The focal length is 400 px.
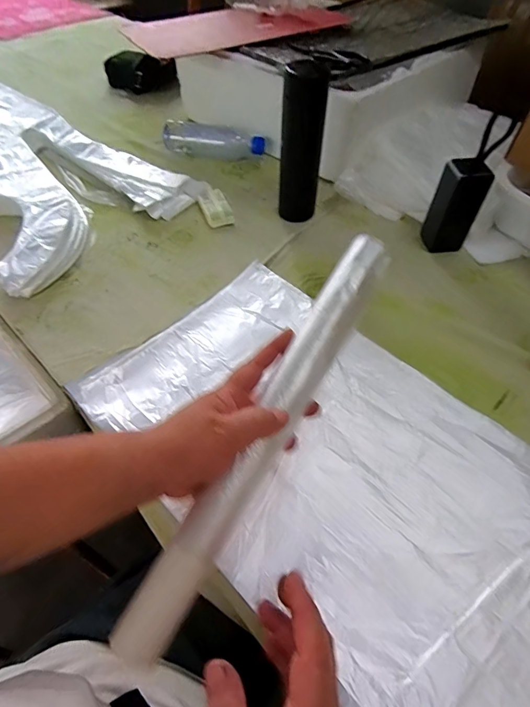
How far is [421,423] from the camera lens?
452 millimetres

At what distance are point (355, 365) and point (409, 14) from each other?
2.894 feet

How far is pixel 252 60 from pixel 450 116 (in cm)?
38.7

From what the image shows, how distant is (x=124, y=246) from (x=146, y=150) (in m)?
0.386

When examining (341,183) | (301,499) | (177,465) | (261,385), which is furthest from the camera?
(341,183)

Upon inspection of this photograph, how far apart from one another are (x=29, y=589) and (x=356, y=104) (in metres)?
0.958

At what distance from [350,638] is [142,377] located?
0.341m

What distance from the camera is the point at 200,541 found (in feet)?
1.008

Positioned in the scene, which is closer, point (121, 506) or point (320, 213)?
point (121, 506)

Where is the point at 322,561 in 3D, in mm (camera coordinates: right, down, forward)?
(52, 190, 371)

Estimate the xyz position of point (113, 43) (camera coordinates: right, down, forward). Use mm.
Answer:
(-390, -800, 1044)

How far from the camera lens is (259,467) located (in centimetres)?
32.4

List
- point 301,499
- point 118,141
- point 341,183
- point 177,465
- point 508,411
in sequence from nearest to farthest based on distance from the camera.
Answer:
point 177,465
point 301,499
point 508,411
point 341,183
point 118,141

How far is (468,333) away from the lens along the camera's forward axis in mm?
539

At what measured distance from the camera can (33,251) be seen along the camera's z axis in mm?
607

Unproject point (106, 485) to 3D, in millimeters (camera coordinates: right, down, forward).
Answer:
(-116, 96, 296)

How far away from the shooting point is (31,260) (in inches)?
23.46

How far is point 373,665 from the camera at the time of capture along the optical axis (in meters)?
0.322

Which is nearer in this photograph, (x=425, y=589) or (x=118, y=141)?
(x=425, y=589)

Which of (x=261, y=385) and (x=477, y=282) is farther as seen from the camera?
(x=477, y=282)

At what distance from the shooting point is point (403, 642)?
33.1 cm

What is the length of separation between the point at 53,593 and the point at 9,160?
794 millimetres

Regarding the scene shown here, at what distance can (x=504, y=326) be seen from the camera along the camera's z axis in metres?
0.554
